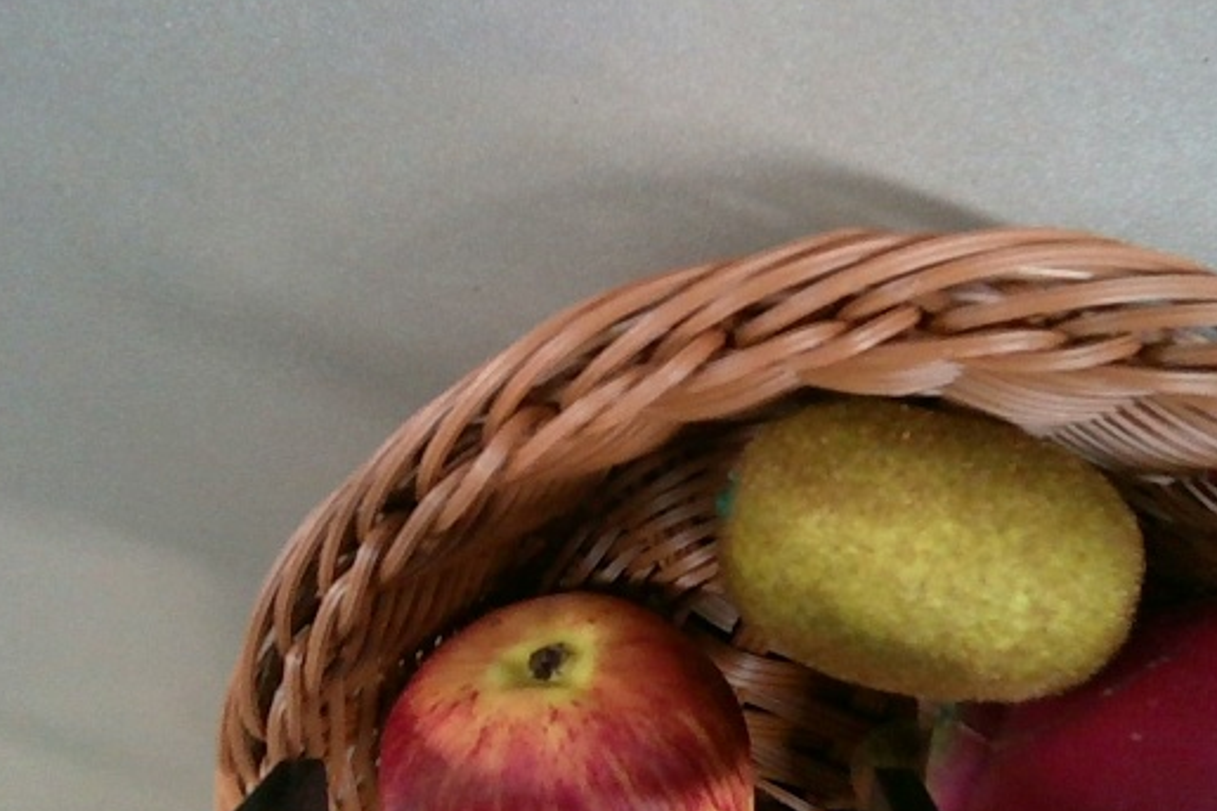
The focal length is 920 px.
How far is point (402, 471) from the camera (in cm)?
13.8
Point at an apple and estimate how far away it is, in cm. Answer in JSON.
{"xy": [563, 802], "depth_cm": 14.2}
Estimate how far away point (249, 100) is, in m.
0.17
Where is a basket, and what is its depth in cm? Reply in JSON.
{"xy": [606, 403], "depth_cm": 12.4}
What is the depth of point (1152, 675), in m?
0.14
